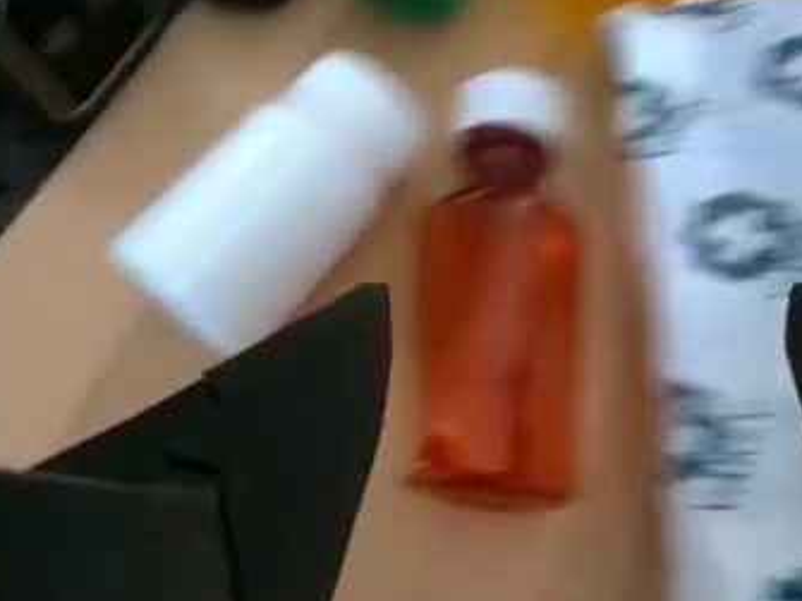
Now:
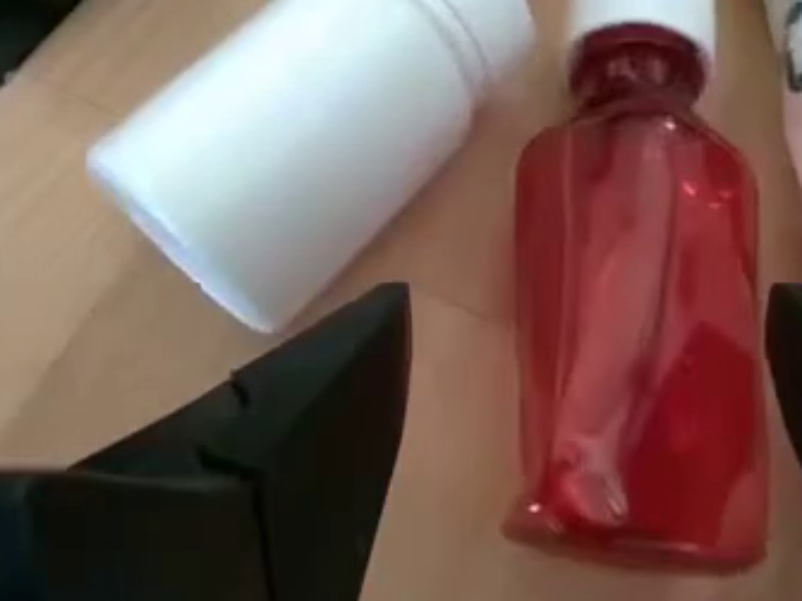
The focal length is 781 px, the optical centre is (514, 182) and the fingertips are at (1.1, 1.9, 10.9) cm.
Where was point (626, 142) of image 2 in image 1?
[492, 214]
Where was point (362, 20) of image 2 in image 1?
[295, 140]
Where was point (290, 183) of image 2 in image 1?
[250, 255]
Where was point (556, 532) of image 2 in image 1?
[438, 481]
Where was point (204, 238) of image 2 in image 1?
[193, 295]
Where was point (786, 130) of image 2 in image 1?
[617, 187]
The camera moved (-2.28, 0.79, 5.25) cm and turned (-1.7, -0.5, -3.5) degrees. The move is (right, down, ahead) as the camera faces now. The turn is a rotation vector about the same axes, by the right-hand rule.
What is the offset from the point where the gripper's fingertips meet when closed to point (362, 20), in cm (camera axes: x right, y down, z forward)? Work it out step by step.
Same point in image 1: (295, 140)
Lens distortion: small
Corrected for the turn = (295, 140) rotated by (1.7, 0.5, 3.5) degrees = (306, 104)
Disparity in y = 104 − 20 = 84 px
Pixels from centre = 104 − 182 = -78 px
Depth = (focal length × move down − pixels from centre × move ahead) ÷ disparity = (781 × 0.79 − (-78) × 5.25) ÷ 84 = (616.99 − (-409.5)) ÷ 84 = 1026.49 ÷ 84 = 12.2 cm
Right of the camera = (x − centre x) × depth ÷ focal length = (362 − 514) × 12.2 ÷ 781 = -2.4 cm
Down from the camera = (y − centre y) × depth ÷ focal length = (20 − 182) × 12.2 ÷ 781 = -2.5 cm
From the fingertips = (right, down, depth) − fingertips = (-2.4, -2.5, 12.2) − (1.1, 1.9, 10.9) = (-3.5, -4.4, 1.3) cm
Between the fingers? no
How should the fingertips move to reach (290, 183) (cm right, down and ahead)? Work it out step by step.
Same point in image 1: (250, 255)
Lens distortion: small
Corrected for the turn = (250, 255) rotated by (1.7, 0.5, 3.5) degrees = (255, 216)
Disparity in x = 255 − 290 = -35 px
Pixels from centre = 255 − 514 = -259 px
Depth = (focal length × move right − pixels from centre × move ahead) ÷ disparity = (781 × (-2.28) − (-259) × 5.25) ÷ (-35) = (-1780.68 − (-1359.75)) ÷ (-35) = -420.93 ÷ (-35) = 12.0 cm
Right of the camera = (x − centre x) × depth ÷ focal length = (290 − 514) × 12.0 ÷ 781 = -3.4 cm
Down from the camera = (y − centre y) × depth ÷ focal length = (183 − 182) × 12.0 ÷ 781 = 0.0 cm
From the fingertips = (right, down, depth) − fingertips = (-3.4, 0.0, 12.0) − (1.1, 1.9, 10.9) = (-4.5, -1.9, 1.1) cm
Between the fingers? no
